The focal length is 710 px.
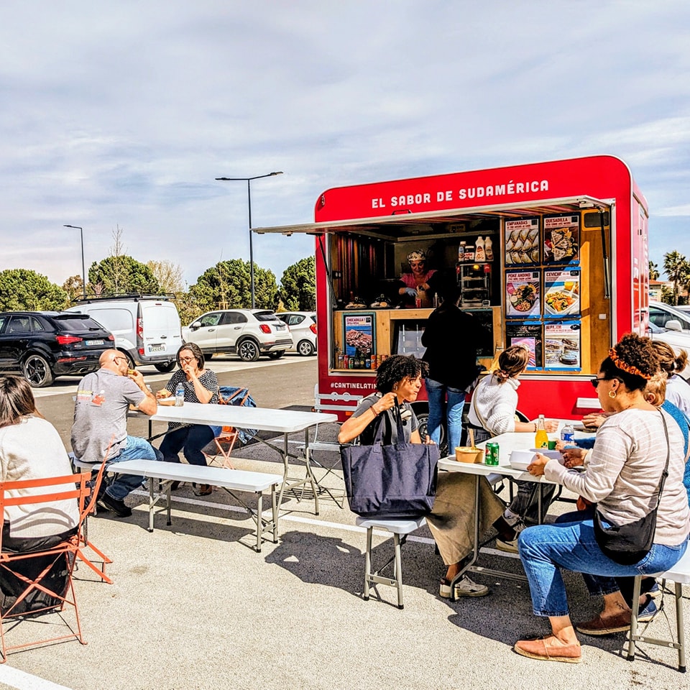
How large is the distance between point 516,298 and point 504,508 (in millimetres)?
2957

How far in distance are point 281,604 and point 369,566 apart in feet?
1.76

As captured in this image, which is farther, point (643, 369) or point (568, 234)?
point (568, 234)

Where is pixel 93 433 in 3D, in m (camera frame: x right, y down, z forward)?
(-1.89, 0.67, 5.36)

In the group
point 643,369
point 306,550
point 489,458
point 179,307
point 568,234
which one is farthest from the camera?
point 179,307

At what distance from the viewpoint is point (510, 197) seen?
21.7 ft

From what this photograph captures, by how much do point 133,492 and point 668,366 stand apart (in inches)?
180

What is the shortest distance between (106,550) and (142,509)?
39.3 inches

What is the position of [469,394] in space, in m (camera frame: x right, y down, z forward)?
(1.19, 0.47, 6.81)

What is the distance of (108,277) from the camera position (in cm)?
4147

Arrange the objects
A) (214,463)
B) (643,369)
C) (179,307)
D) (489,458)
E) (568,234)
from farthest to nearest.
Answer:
(179,307) → (214,463) → (568,234) → (489,458) → (643,369)

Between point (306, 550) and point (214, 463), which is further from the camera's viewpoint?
point (214, 463)

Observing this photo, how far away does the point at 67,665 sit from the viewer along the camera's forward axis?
3318mm

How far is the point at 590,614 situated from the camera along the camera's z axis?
12.5ft

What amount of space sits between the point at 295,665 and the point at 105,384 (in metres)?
2.87

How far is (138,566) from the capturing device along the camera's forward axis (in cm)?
461

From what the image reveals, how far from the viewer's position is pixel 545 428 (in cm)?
488

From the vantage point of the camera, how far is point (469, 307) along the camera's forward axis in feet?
23.5

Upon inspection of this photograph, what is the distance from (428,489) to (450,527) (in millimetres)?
337

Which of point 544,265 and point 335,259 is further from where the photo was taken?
point 335,259

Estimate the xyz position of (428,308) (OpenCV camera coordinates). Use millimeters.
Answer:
(867, -379, 7438)

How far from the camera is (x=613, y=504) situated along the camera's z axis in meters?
3.19

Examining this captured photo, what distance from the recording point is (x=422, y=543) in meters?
4.98
